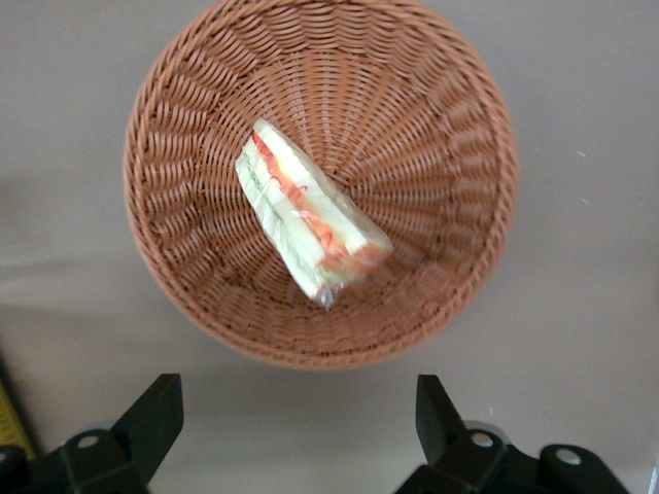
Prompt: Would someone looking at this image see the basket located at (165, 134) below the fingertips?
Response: No.

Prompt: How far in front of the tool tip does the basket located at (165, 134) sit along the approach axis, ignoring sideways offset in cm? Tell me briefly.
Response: Estimated 15.8 cm.

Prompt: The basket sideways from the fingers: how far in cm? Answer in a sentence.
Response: It comes to 11.3 cm left.

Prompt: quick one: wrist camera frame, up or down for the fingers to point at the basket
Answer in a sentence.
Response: The answer is up.

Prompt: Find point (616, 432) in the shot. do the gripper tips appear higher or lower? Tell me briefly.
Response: The gripper tips are higher in the shot.

